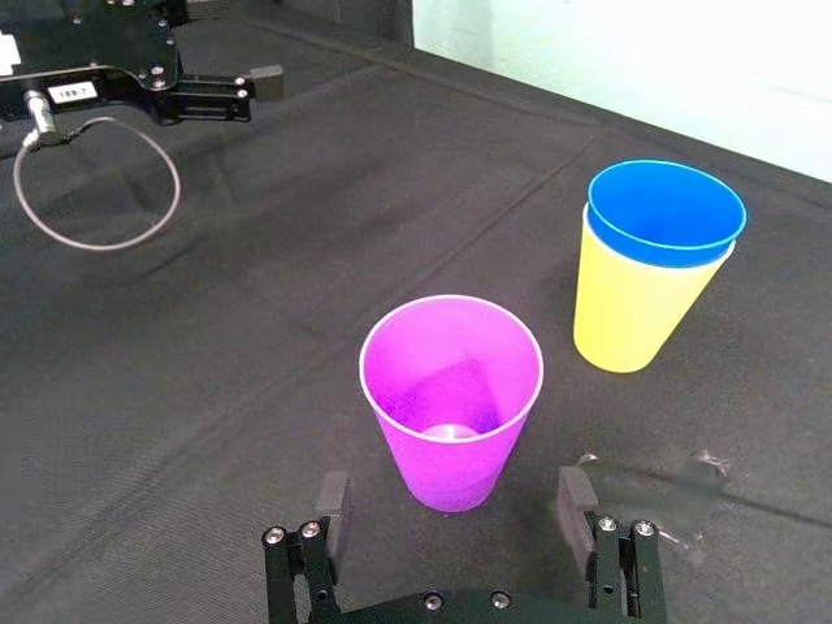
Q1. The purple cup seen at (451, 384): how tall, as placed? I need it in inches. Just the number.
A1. 3.3

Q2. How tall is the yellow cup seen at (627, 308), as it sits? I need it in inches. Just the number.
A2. 3.1

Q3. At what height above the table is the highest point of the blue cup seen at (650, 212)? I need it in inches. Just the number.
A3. 3.7

